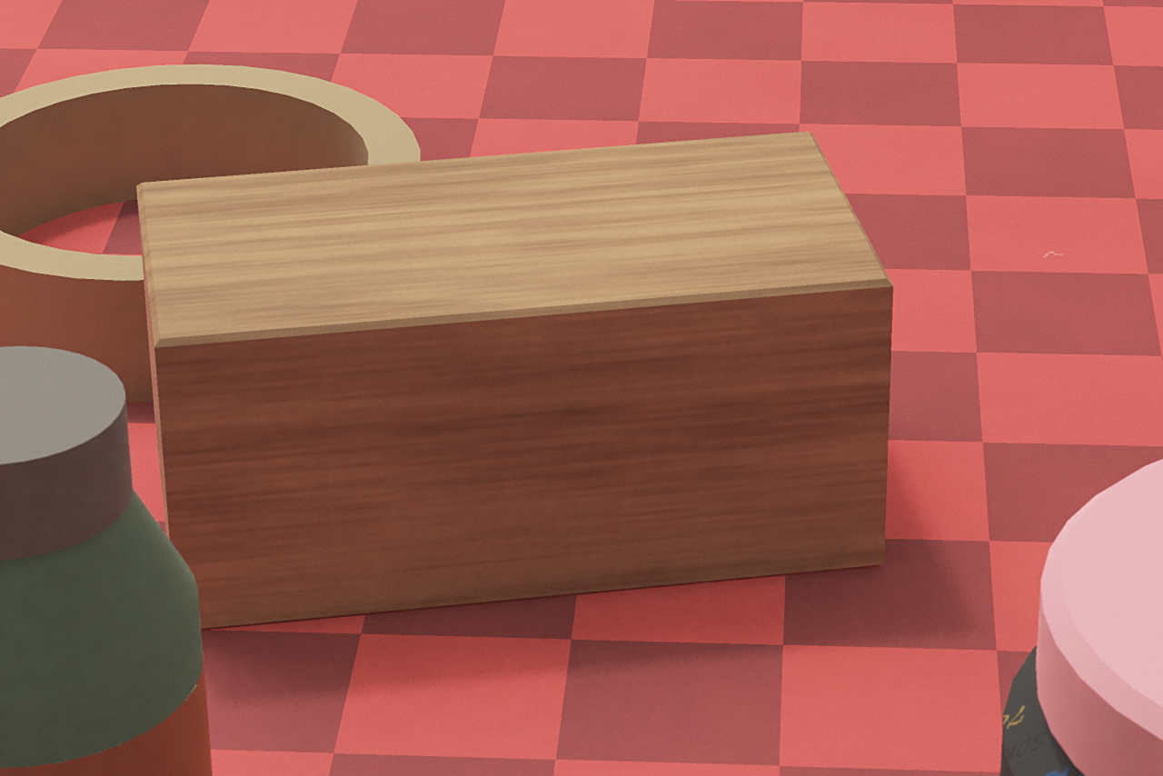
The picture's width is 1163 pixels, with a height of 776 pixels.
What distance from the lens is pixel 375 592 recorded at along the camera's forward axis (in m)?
0.555

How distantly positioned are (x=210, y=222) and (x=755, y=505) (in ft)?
0.324

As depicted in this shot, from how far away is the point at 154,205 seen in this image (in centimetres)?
57.0

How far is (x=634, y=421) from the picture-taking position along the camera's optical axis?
548 mm

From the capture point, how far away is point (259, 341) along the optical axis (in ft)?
1.741

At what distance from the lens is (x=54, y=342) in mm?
618

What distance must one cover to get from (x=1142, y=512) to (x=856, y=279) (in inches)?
6.16

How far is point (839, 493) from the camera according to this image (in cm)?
56.0

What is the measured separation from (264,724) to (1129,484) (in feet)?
0.583

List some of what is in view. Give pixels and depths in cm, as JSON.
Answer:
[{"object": "block", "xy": [515, 376], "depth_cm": 54.1}]

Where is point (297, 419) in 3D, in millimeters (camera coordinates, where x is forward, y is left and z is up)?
(538, 44, -5)

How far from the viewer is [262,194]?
574mm

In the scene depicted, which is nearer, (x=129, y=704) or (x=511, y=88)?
(x=129, y=704)

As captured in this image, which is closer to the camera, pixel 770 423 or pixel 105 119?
pixel 770 423

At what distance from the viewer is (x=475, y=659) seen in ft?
1.791

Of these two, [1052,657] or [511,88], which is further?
[511,88]

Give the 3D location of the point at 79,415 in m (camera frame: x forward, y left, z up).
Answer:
(0.422, 0.060, -0.003)

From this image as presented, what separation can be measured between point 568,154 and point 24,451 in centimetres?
18.9
